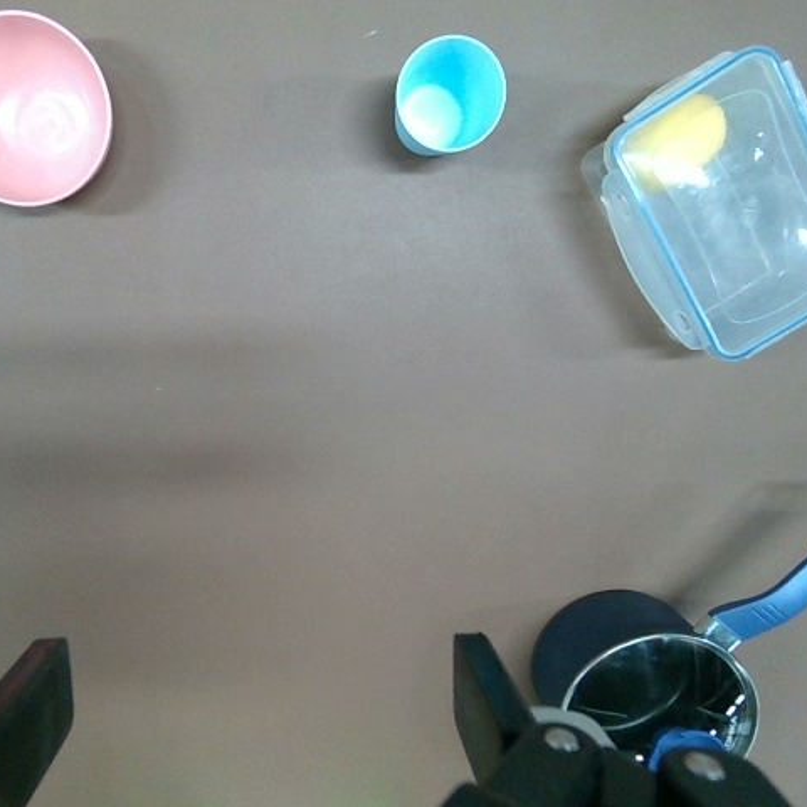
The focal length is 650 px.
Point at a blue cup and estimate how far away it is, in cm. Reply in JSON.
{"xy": [451, 83], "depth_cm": 50.3}
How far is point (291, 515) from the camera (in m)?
0.600
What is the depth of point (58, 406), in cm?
57.8
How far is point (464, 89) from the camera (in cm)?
49.9
